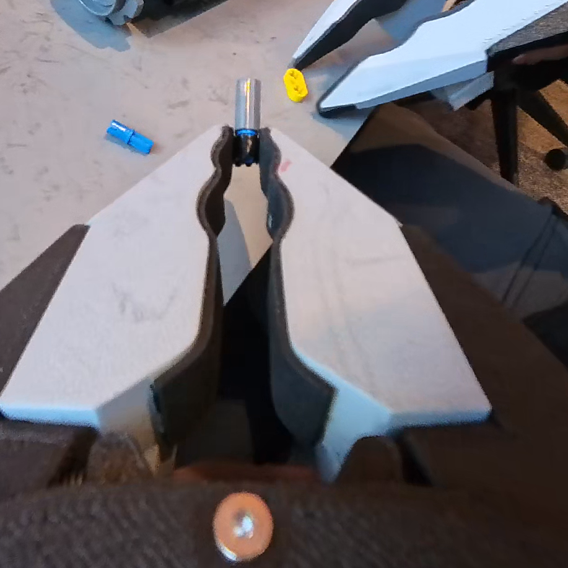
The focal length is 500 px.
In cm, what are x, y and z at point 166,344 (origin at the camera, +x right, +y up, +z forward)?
(-1.7, -0.8, 7.5)

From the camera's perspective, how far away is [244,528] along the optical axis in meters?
0.06

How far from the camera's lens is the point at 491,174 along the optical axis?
0.38m

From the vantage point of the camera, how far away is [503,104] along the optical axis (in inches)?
44.39

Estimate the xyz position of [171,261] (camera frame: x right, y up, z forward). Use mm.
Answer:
(-20, 5, 87)

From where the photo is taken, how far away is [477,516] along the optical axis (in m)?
0.06

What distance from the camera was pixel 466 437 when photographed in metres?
0.07

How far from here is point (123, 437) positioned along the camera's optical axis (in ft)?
0.21

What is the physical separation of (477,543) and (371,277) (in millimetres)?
40

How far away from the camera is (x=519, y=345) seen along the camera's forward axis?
7.9cm

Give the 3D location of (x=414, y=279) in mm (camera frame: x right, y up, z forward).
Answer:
(21, 2, 87)

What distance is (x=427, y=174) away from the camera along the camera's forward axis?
35.0 centimetres

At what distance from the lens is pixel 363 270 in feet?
0.29
